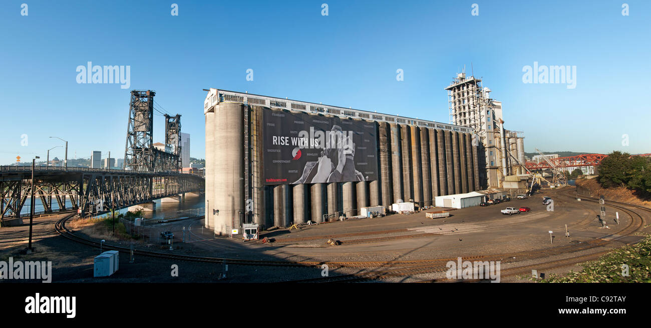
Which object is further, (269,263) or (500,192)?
(500,192)

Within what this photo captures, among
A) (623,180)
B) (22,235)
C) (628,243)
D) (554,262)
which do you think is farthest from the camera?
(623,180)

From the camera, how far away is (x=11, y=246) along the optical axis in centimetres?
2780

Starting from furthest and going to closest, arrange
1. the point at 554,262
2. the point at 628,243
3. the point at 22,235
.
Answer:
the point at 22,235 → the point at 628,243 → the point at 554,262

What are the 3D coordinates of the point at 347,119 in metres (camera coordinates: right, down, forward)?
(4.65, -9.26, 53.62)

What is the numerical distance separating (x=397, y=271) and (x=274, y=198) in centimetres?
2720

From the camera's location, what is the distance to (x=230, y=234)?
39.9 m

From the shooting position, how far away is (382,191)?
187ft

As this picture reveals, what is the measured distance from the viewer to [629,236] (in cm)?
3052

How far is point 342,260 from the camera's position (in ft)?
81.6

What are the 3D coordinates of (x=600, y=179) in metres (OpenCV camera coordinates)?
(78.50, 4.36, 73.25)

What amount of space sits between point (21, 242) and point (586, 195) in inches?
4698

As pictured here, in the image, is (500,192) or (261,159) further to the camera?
(500,192)

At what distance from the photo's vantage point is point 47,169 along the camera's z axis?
150 ft

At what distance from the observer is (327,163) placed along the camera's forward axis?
49312 mm

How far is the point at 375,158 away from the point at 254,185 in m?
27.3

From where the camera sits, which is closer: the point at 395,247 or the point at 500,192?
the point at 395,247

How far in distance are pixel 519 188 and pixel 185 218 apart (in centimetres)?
9473

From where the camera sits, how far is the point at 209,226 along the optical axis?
4522cm

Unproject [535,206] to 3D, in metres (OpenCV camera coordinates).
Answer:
(47.60, 9.59, 58.19)

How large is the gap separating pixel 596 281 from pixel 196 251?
33.3m

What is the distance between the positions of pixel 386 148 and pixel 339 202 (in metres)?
18.1

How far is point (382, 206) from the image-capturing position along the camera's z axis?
2173 inches
